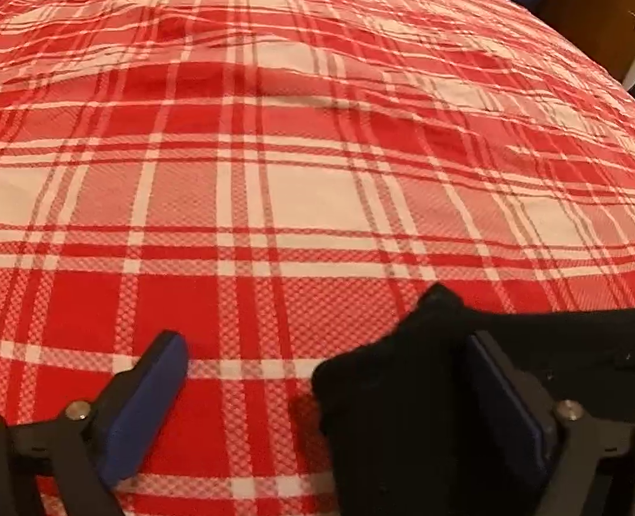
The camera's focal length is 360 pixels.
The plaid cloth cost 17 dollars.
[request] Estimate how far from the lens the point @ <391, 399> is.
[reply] 10.0 cm
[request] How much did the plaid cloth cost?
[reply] 17 dollars
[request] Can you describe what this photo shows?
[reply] A close view looks across a rumpled red and white plaid cloth. Two gripper fingers with blue pads reach in from the bottom edge, and a piece of black fabric lies at the lower right by one of them. A brown surface shows in the top right corner.
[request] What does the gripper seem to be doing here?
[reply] Handling a piece of dark fabric, perhaps to pick up or fold it.
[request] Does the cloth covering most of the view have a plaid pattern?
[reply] Yes, it does.
